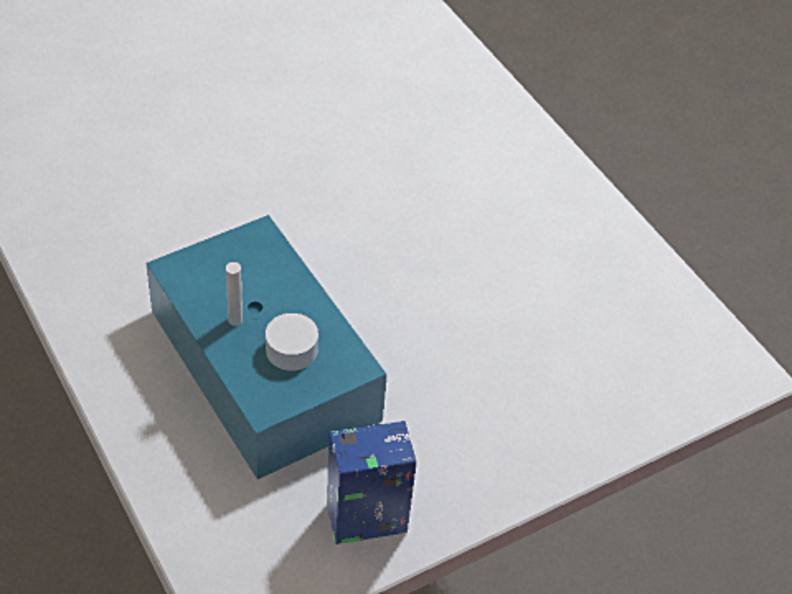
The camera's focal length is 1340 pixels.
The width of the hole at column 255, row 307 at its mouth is 1.3 centimeters.
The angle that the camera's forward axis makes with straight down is 40 deg.
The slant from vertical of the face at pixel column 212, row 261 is 90 deg.
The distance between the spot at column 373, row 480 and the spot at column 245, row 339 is 18.1 centimeters.
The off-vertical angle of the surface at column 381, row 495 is 0 deg.
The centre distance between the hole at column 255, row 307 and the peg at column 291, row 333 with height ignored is 5.5 centimeters.
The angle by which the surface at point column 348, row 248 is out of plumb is 90 deg.
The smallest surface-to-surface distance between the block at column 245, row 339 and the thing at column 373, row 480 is 4.8 centimeters.
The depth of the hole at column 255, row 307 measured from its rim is 0.6 centimeters.
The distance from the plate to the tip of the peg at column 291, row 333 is 2.2 centimeters.
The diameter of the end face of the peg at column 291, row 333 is 4.2 centimeters.
